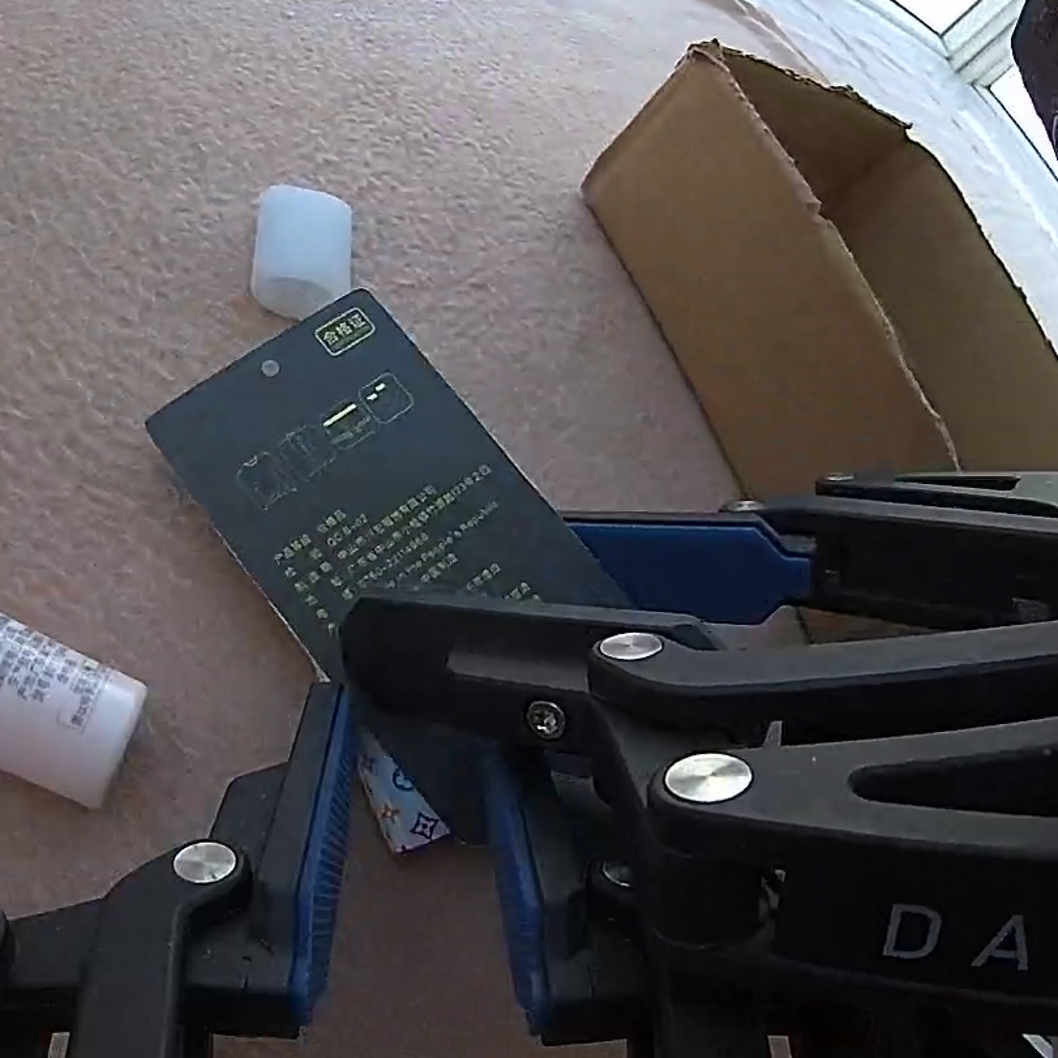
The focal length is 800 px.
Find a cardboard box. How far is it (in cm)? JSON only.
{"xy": [844, 322], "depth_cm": 16.7}
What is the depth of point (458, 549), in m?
0.134
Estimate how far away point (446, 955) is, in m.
0.124
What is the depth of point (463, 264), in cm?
19.7
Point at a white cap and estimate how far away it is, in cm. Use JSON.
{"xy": [300, 228], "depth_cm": 16.2}
